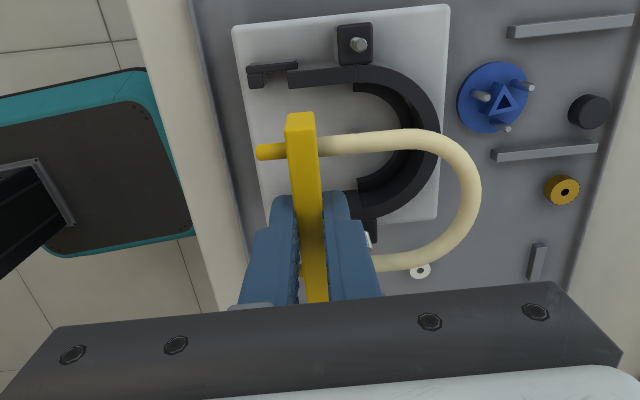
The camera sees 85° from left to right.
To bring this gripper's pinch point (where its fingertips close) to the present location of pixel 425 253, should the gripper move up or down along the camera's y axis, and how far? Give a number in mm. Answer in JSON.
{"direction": "down", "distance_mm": 21}

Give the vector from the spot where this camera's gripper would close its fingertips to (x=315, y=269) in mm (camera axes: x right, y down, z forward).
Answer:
(2, 26, -6)

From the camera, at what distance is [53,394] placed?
0.06 metres

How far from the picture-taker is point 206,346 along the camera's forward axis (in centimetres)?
6.8

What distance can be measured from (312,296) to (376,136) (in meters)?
0.08

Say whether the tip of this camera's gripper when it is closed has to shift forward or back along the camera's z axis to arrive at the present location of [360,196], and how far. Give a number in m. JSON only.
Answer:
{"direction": "forward", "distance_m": 0.065}

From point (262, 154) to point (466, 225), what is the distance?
0.326 feet

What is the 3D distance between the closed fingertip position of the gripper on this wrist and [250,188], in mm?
140

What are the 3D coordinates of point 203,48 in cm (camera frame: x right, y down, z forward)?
(-7.9, -10.3, 23.7)

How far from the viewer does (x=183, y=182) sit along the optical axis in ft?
0.96

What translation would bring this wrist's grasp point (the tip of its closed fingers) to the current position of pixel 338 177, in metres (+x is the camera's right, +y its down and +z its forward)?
(0.017, -0.021, 0.072)

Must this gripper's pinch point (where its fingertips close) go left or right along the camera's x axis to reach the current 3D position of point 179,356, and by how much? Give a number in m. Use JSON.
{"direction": "left", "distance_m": 0.022}

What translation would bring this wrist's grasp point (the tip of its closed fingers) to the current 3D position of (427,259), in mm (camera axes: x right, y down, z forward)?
(57, 24, 7)

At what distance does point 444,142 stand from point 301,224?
69 millimetres

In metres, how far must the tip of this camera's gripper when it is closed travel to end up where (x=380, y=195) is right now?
0.07

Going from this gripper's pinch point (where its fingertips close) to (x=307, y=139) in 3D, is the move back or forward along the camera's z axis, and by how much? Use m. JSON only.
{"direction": "back", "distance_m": 0.033}

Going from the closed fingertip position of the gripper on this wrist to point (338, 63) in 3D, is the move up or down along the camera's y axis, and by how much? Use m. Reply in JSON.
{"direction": "up", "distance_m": 0.076}

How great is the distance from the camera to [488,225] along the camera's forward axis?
31.8cm

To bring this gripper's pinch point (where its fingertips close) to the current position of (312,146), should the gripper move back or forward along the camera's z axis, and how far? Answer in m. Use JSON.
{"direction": "back", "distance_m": 0.032}

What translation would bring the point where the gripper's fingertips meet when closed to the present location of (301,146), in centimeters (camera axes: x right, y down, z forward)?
(-0.3, -2.5, -3.2)
